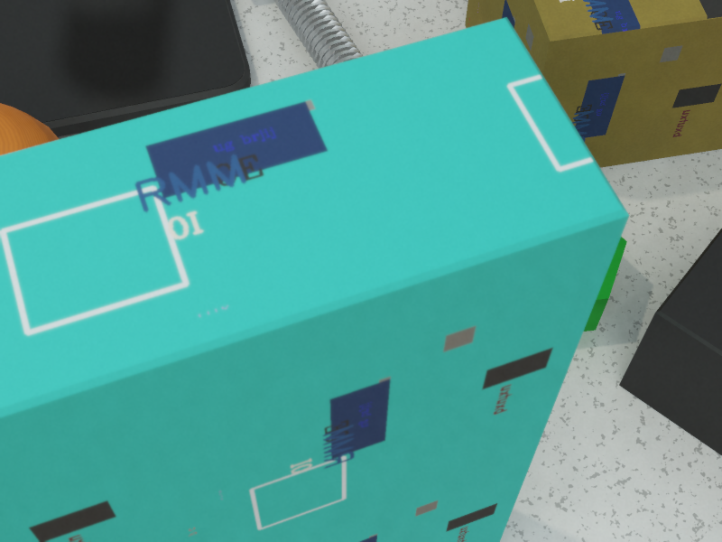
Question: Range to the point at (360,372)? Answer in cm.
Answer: 15.1

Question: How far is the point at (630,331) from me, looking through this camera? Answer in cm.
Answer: 34.1

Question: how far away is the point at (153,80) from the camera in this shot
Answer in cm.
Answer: 38.3

